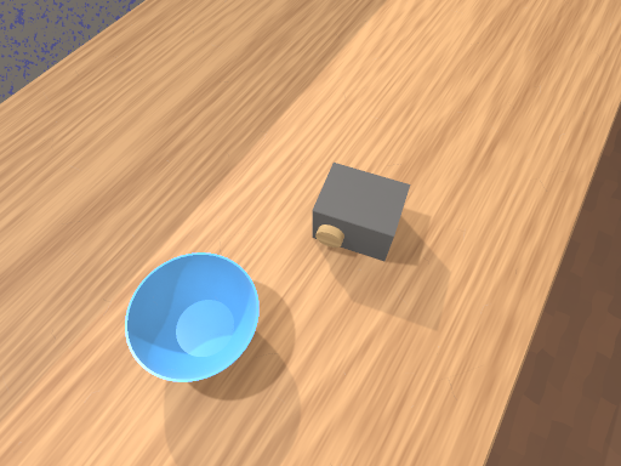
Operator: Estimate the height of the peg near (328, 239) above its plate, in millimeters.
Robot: 7 mm
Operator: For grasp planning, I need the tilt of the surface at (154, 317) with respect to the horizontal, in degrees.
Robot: 56°
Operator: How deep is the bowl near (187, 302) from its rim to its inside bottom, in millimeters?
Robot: 35 mm
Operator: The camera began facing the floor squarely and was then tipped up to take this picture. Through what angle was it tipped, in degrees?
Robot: 29°
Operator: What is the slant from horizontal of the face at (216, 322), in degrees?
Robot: 0°
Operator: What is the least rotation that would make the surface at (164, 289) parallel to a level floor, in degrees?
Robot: 60°
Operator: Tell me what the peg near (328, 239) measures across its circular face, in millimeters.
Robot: 21 mm
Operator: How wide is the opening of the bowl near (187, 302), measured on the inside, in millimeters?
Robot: 83 mm
